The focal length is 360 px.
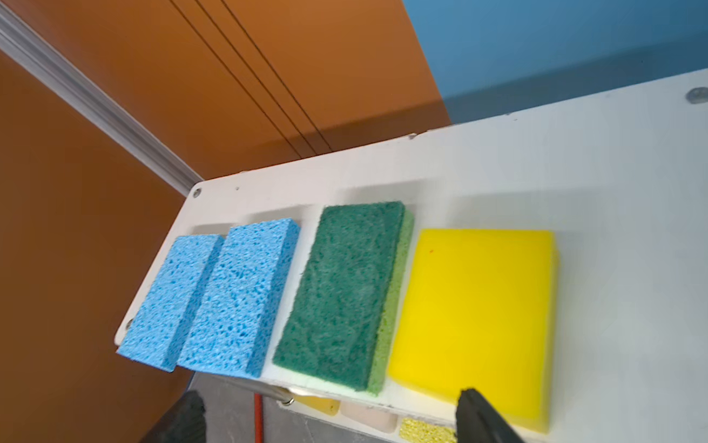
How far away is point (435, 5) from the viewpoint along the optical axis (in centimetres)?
35.9

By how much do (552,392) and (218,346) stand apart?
21.7 cm

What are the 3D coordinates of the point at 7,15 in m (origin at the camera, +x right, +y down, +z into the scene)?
(-0.562, -0.312, 0.533)

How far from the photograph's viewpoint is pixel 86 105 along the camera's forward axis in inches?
25.34

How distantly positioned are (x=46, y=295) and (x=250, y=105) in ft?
1.572

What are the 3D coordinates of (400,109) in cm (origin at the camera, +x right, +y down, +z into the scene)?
(6.1, -14.2, 48.6)

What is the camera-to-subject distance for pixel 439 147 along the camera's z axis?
0.293 metres

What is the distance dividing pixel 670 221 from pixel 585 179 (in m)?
0.044

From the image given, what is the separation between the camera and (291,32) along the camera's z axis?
43.1 centimetres

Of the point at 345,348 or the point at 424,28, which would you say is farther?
the point at 424,28

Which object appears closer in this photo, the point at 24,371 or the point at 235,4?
the point at 235,4

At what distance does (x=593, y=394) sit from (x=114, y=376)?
81.6 centimetres

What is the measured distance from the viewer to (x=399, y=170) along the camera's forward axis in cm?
30.0

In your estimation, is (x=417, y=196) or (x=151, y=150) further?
(x=151, y=150)

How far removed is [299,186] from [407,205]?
0.125m

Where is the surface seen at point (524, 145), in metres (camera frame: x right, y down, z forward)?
(0.115, -0.050, 0.255)

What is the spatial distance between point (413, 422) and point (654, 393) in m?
0.338

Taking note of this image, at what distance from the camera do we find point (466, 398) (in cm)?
9.2

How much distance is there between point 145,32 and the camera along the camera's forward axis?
49.6 cm

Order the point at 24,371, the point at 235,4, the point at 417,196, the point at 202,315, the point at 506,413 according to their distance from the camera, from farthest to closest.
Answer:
the point at 24,371, the point at 235,4, the point at 202,315, the point at 417,196, the point at 506,413

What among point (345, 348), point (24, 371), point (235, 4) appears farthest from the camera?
point (24, 371)

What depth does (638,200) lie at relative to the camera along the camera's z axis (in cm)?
20.4

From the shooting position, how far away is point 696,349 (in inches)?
6.47
